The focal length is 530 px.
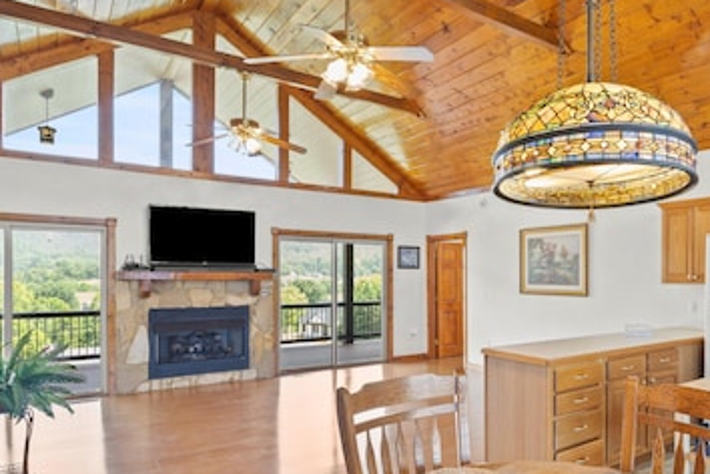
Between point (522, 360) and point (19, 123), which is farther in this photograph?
point (19, 123)

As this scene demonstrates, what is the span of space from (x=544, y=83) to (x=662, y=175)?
12.8 feet

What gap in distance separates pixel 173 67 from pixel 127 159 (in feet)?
4.18

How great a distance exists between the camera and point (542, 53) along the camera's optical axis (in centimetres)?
457

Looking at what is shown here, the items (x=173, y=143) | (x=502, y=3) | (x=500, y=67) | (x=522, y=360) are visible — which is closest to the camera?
(x=522, y=360)

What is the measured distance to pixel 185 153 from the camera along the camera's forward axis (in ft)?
24.0

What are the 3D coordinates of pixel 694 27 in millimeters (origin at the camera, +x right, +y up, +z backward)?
(2508, 1554, -3572)

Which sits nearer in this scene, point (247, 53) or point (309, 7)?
point (309, 7)

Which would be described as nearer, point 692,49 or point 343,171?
point 692,49

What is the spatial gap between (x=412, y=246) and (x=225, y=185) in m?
2.93

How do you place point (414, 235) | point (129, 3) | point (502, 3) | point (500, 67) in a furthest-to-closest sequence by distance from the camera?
point (414, 235) → point (129, 3) → point (500, 67) → point (502, 3)

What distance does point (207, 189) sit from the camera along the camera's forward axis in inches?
290

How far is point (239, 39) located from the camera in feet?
24.0

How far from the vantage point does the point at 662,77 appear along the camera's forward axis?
4176 mm

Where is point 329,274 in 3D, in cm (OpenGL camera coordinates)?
(-29, -58, -809)

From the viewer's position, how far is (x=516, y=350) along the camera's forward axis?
3387 mm

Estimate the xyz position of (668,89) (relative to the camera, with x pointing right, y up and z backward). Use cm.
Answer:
(276, 130, -426)

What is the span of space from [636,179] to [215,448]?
4.00 m

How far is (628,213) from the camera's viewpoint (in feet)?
17.4

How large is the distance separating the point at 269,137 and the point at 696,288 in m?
4.52

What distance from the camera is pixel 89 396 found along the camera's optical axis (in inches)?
260

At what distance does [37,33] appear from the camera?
19.8 ft

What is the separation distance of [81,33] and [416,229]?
501cm
